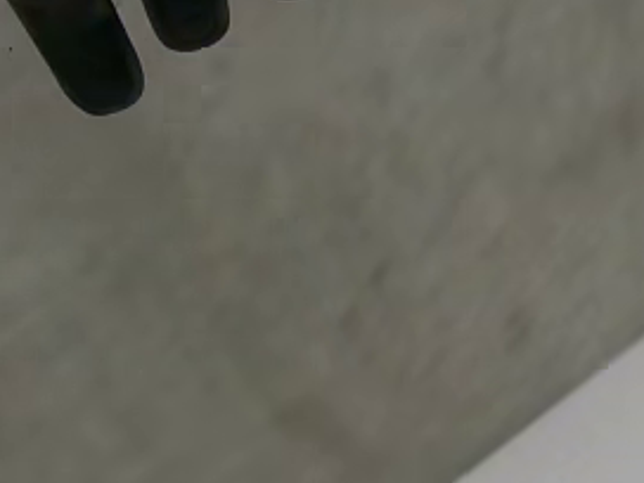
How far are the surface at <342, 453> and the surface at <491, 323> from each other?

6.2 inches

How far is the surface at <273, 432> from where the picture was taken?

26.3 inches

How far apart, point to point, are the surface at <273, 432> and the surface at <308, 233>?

5.8 inches

